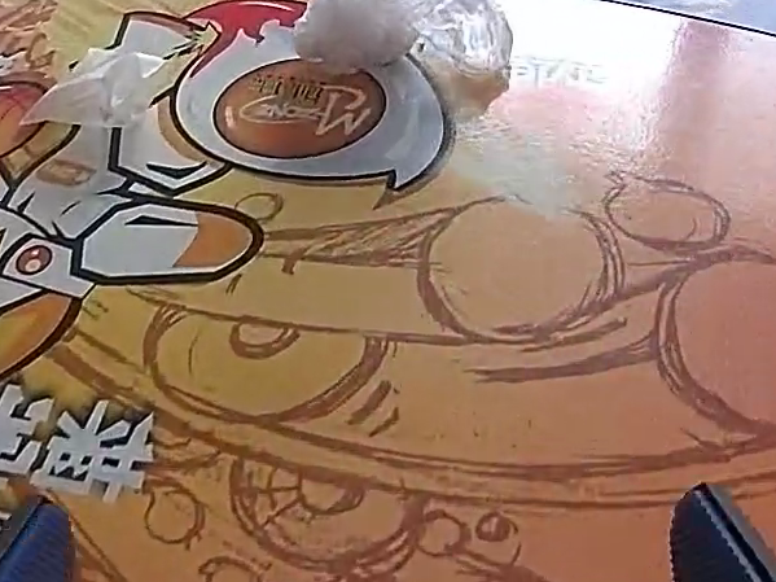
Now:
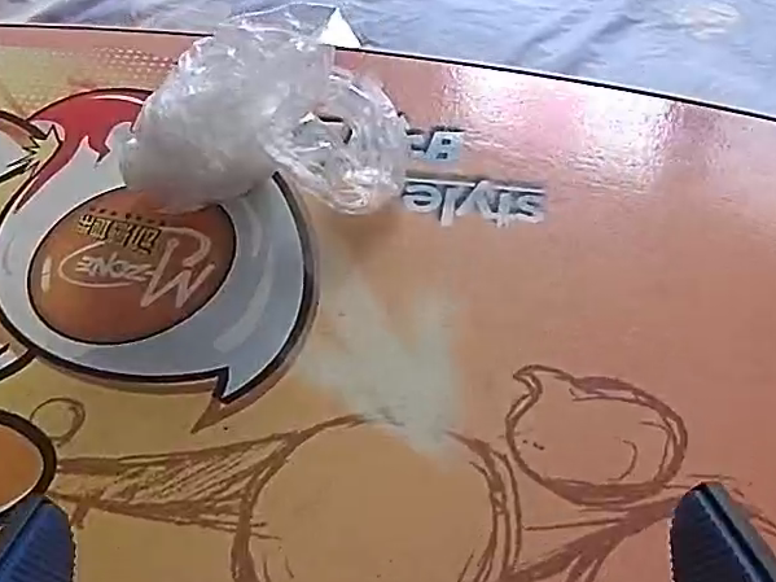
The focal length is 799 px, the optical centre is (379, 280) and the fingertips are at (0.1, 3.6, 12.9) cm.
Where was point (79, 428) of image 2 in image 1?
[280, 211]
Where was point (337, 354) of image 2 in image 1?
[476, 161]
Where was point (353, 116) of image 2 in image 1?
[471, 9]
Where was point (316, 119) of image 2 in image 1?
[448, 8]
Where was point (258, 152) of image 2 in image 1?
[407, 27]
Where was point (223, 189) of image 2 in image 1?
[378, 55]
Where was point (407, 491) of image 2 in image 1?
[541, 242]
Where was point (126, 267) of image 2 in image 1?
[299, 110]
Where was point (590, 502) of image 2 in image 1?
[669, 250]
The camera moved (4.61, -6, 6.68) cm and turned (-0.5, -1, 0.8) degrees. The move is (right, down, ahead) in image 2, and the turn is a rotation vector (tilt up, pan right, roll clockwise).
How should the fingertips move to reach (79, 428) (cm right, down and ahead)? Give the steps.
In image 1: (280, 211)
Lens distortion: noticeable, but triangulation still works here
Corrected for the turn = (280, 211) rotated by (0.5, 1, -0.8) degrees = (293, 205)
Shift in y = 205 - 428 = -223 px
Pixels from centre = 205 - 280 = -75 px
Depth = (focal length * move down - pixels from centre * move ahead) / shift = (799 * (-6) - (-75) * 6.68) / (-223) = (-4794 - (-501)) / (-223) = -4293 / (-223) = 19.3 cm
Right of the camera ≈ -7.7 cm
Down from the camera ≈ 3.8 cm
Offset = (right, down, depth) - fingertips = (-7.7, 3.8, 19.3) - (0.1, 3.6, 12.9) = (-7.8, 0.2, 6.4) cm
Between the fingers? no
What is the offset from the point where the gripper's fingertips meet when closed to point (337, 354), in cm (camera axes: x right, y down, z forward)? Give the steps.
In image 1: (476, 161)
Lens distortion: small
Corrected for the turn = (476, 161) rotated by (0.5, 1, -0.8) degrees = (489, 152)
Shift in y = 152 - 354 = -202 px
Pixels from centre = 152 - 280 = -128 px
Depth = (focal length * move down - pixels from centre * move ahead) / shift = (799 * (-6) - (-128) * 6.68) / (-202) = (-4794 - (-855.04)) / (-202) = -3938.96 / (-202) = 19.5 cm
Right of the camera = (x - centre x) * depth / focal length = (337 - 379) * 19.5 / 799 = -1.0 cm
Down from the camera = (y - centre y) * depth / focal length = (354 - 280) * 19.5 / 799 = 1.8 cm
Offset = (right, down, depth) - fingertips = (-1.0, 1.8, 19.5) - (0.1, 3.6, 12.9) = (-1.1, -1.8, 6.6) cm
Between the fingers? no
